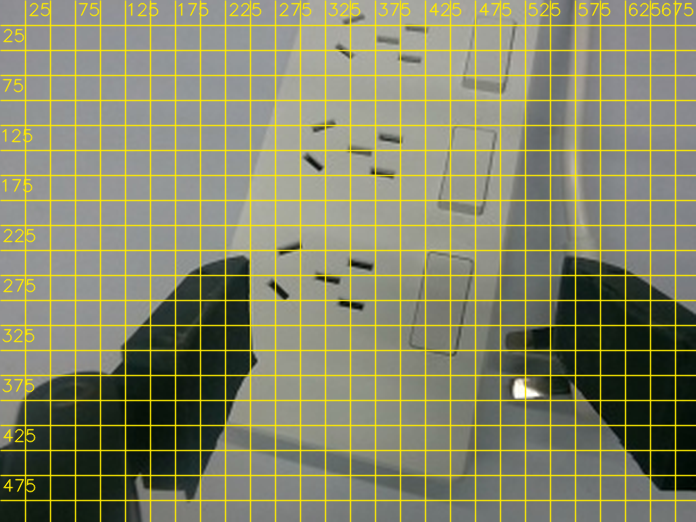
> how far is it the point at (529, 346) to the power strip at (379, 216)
~2.4 in
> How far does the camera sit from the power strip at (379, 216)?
That's 6.0 in.
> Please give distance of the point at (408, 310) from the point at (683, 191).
Estimated: 4.4 in.
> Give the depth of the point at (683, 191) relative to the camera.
It's roughly 6.7 in from the lens.
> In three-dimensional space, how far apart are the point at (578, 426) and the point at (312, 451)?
3.4 in or so.
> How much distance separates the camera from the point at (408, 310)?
It's about 5.7 in away.
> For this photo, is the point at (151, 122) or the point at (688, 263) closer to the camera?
That's the point at (688, 263).
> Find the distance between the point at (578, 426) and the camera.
Somewhere near 6.1 in.
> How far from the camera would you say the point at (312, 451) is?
I'd estimate 6.4 in.
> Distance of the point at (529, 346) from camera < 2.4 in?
no
